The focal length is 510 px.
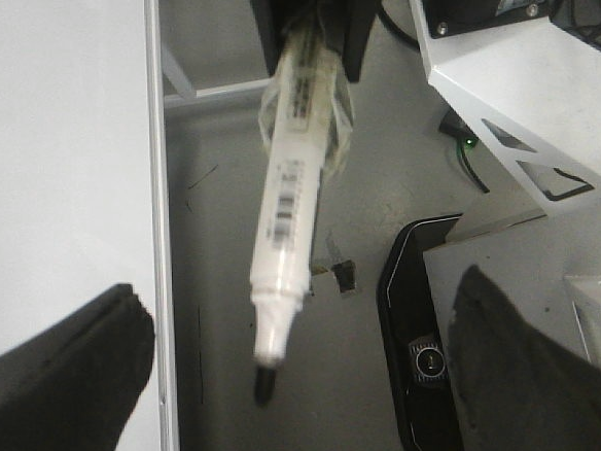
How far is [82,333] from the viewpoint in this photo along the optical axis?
0.088 m

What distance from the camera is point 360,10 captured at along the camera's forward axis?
0.146 meters

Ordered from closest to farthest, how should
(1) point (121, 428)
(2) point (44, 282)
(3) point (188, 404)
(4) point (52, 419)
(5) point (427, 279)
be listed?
(4) point (52, 419), (1) point (121, 428), (2) point (44, 282), (5) point (427, 279), (3) point (188, 404)

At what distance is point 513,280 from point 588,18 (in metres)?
0.801

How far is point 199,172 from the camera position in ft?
3.710

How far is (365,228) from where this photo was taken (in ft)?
3.477

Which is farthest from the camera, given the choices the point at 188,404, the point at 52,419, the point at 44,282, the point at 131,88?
the point at 188,404

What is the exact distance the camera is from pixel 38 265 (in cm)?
37.1

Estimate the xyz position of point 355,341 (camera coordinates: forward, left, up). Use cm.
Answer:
(100.6, -10.8, -22.7)

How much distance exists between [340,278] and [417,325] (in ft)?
0.674

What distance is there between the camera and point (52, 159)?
0.400 m

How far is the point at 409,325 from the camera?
2.949 ft

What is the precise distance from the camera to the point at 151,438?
413 millimetres

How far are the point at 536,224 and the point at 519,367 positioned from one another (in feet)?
1.757

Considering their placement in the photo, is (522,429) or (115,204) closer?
(522,429)

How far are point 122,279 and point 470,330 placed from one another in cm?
36.9

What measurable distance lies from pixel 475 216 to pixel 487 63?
47.7cm

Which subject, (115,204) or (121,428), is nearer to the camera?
(121,428)

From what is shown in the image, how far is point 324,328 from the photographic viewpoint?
101.7 centimetres

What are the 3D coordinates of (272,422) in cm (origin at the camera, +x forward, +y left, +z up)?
(98.0, 5.4, -37.3)

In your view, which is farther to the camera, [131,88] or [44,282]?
[131,88]

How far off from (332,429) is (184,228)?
50.5 cm

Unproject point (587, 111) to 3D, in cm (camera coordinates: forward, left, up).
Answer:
(41.6, -23.4, 9.3)
